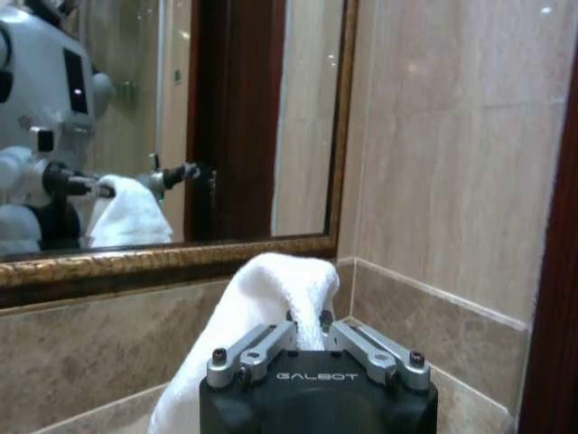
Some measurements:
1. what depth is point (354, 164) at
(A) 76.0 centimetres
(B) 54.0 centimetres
(A)
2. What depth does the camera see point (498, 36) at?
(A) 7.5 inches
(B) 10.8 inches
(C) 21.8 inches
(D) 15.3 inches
(C)
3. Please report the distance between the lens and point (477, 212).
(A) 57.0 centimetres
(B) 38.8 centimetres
(A)
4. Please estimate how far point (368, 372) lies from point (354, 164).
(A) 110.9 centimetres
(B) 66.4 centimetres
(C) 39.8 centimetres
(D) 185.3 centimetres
(B)
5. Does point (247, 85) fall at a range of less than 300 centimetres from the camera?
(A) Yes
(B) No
(A)
